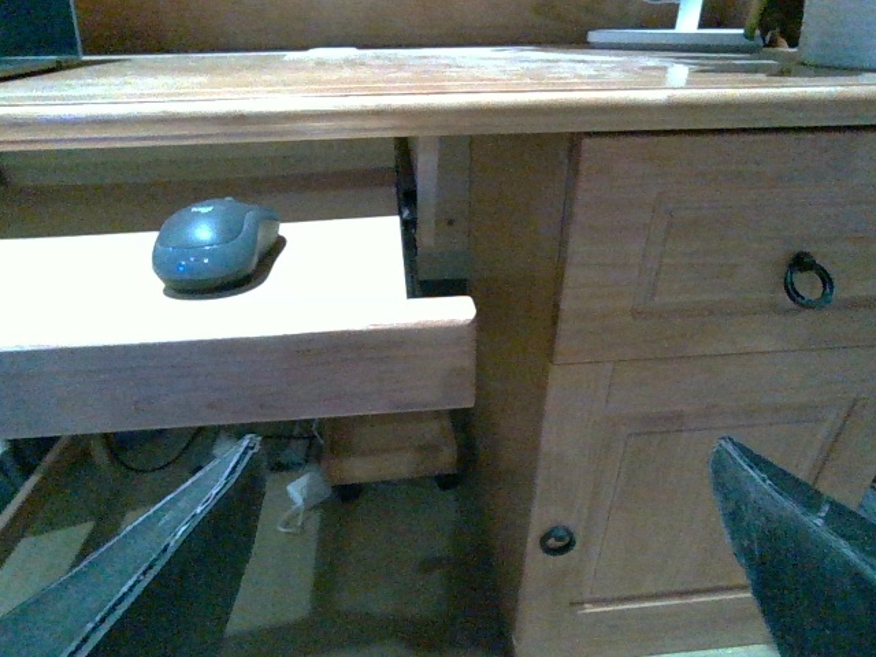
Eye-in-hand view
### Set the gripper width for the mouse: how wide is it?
Around 6.3 cm

